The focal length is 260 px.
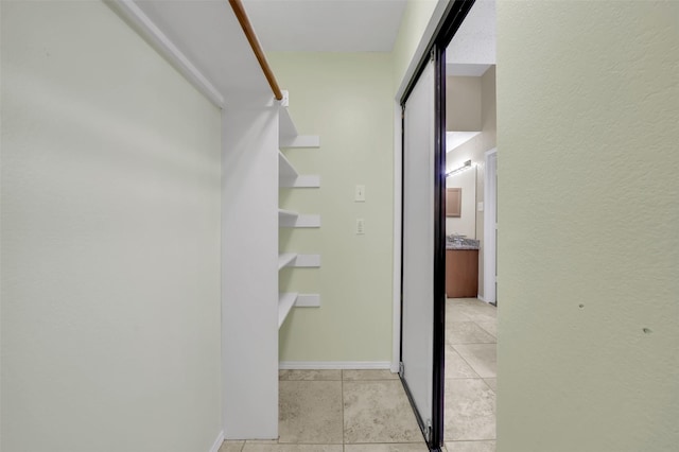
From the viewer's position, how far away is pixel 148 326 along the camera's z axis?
862 millimetres

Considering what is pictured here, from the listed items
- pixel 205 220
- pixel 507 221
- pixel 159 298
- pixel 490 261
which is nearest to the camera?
pixel 507 221

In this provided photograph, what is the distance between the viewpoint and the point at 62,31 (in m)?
0.61

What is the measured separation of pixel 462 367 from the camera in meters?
1.95

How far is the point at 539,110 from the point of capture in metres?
0.54

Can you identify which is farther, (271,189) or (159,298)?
(271,189)

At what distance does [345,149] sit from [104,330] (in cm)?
180

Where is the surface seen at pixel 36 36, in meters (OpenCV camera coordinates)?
(-0.65, -0.41, 0.56)

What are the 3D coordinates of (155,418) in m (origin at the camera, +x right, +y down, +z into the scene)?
(-0.63, 0.66, 0.89)

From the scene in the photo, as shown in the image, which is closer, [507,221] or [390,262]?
[507,221]

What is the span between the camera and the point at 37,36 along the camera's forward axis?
557 mm

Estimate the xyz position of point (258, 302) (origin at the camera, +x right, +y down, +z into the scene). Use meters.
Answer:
(-0.43, 0.41, 1.38)

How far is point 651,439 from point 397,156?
1.89 meters

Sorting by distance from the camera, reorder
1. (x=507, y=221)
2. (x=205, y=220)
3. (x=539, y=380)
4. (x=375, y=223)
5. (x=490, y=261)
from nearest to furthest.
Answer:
(x=539, y=380) → (x=507, y=221) → (x=205, y=220) → (x=375, y=223) → (x=490, y=261)

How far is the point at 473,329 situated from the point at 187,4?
9.81ft

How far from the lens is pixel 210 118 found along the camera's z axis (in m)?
1.28

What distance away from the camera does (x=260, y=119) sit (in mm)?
1382

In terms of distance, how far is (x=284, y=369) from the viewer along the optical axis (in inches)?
81.4

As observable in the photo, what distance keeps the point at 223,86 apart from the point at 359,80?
117 cm

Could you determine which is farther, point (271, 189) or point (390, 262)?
point (390, 262)

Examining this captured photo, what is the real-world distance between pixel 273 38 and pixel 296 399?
260 cm

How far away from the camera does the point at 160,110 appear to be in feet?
3.02

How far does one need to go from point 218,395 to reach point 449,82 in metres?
3.10
